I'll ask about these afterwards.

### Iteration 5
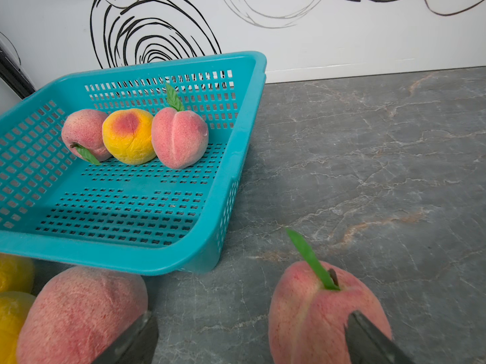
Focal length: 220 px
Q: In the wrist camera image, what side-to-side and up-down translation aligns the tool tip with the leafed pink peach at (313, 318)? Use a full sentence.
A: Lining the jaws up with the leafed pink peach at (313, 318) requires a translation of 3.3 centimetres to the right and 3.5 centimetres down.

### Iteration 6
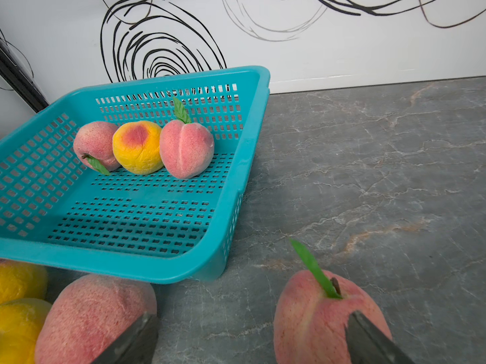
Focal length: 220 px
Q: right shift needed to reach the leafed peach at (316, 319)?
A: Yes
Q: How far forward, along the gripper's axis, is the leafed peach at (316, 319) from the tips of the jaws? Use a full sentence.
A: Counting only the direction the gripper points, the leafed peach at (316, 319) is ahead of the jaw tips by 1.9 centimetres.
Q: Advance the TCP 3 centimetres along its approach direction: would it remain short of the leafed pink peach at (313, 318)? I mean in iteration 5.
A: No

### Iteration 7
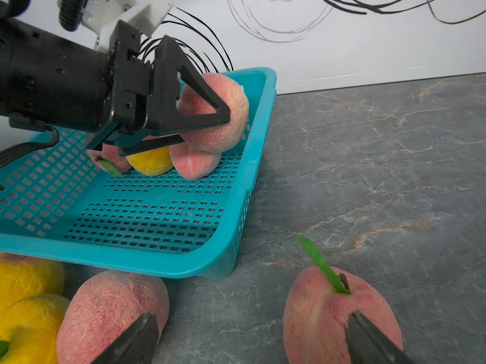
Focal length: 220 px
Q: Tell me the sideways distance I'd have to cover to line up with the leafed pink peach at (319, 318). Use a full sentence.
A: Relative to the jaws, the side-to-side position of the leafed pink peach at (319, 318) is 4.0 centimetres to the right.
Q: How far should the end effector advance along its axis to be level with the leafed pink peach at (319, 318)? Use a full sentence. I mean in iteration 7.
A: Looking down the gripper's axis, the fingertips are behind the leafed pink peach at (319, 318) by 2.1 centimetres.
